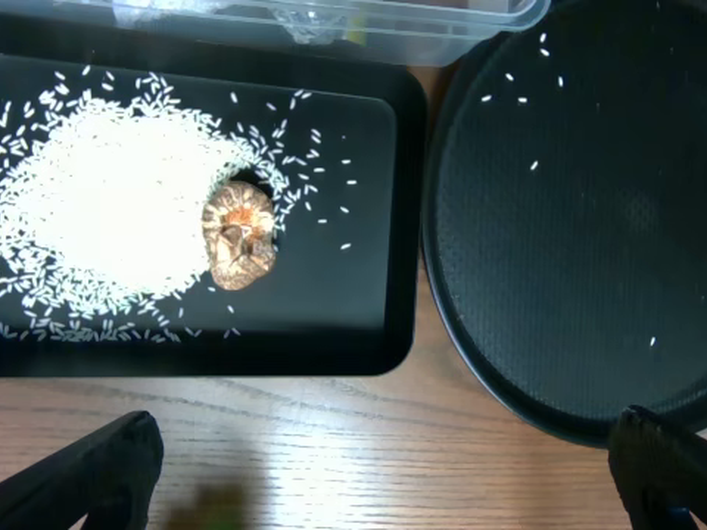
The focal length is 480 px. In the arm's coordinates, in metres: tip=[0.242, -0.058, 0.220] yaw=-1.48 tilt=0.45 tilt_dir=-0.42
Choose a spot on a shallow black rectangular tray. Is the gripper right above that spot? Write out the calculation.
Shallow black rectangular tray: pixel (326, 318)
Going straight down, the gripper lands at: (306, 292)
Gap right in the image ≈ 0.013 m
Gap up in the image ≈ -0.018 m
Image right, in the arm's axes = (cos(yaw), sin(yaw)) = (cos(-1.48), sin(-1.48)) = (0.091, -0.996)
Image up, in the arm's axes = (-sin(yaw), cos(yaw)) = (0.996, 0.091)
Move = gap right · image right + gap up · image up = 0.013 · (0.091, -0.996) + (-0.018) · (0.996, 0.091) = (-0.017, -0.015) m
Target = tip + move = (0.242, -0.058) + (-0.017, -0.015) = (0.225, -0.073) m
Distance to move = √((-0.017)² + (-0.015)²) = 0.023 m
Lined up (within 0.02 m)? 0.023 ≥ 0.02, so no
